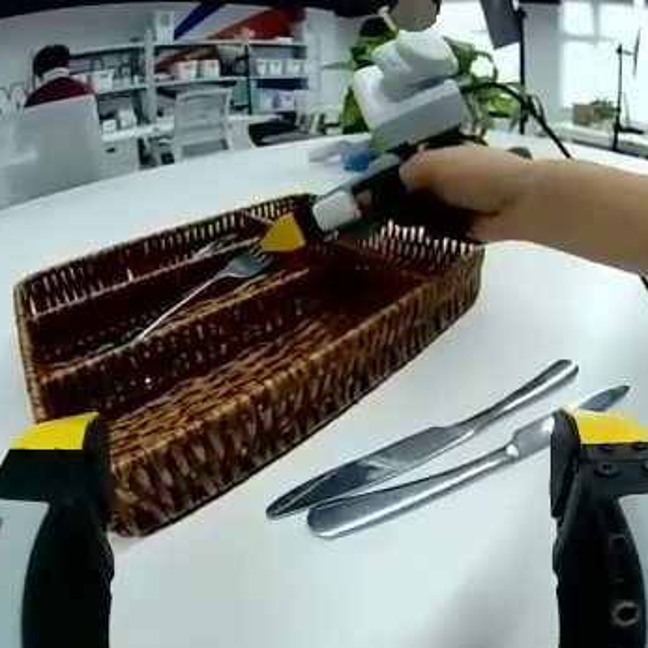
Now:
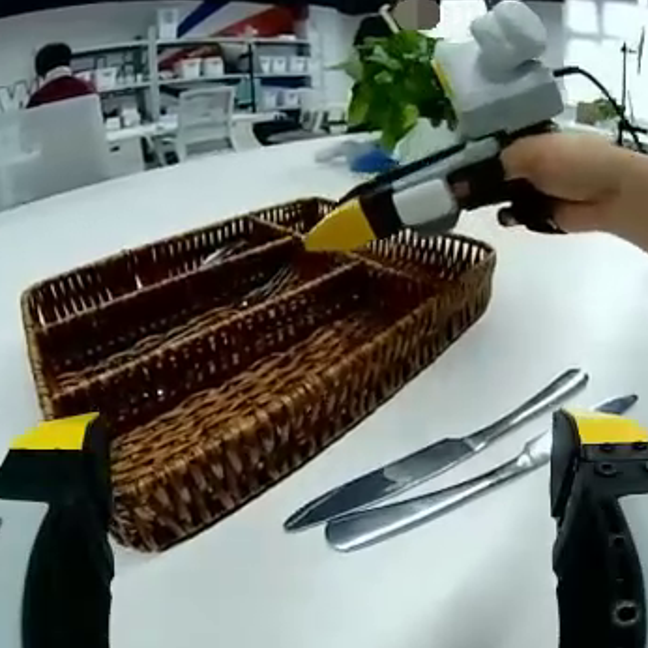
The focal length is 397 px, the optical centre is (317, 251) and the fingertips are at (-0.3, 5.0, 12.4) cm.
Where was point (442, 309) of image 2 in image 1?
[429, 300]
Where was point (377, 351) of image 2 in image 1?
[362, 338]
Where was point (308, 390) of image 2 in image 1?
[290, 375]
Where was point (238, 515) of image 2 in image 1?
[221, 502]
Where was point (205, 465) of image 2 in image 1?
[186, 446]
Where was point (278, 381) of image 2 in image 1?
[265, 369]
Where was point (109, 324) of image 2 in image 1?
[99, 314]
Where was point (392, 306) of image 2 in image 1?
[379, 297]
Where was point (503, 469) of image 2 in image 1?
[490, 458]
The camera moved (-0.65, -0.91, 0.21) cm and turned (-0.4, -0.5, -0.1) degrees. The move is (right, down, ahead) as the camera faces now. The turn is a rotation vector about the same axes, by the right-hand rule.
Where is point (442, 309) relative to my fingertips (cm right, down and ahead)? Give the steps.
Match in image 1: (429, 300)
Lens distortion: too large to triangulate
Estimated depth ≈ 25.8 cm
Right of the camera ≈ 8.5 cm
Down from the camera ≈ 4.0 cm
Offset = (right, down, depth) - fingertips = (8.5, 4.0, 25.8) - (-0.3, 5.0, 12.4) = (8.8, -1.0, 13.4) cm
Between the fingers? no
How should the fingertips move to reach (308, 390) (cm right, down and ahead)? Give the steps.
Match in image 1: (290, 375)
Lens distortion: too large to triangulate
Estimated depth ≈ 18.2 cm
Right of the camera ≈ -0.4 cm
Down from the camera ≈ 6.7 cm
Offset = (right, down, depth) - fingertips = (-0.4, 6.7, 18.2) - (-0.3, 5.0, 12.4) = (-0.1, 1.7, 5.8) cm
Between the fingers? no
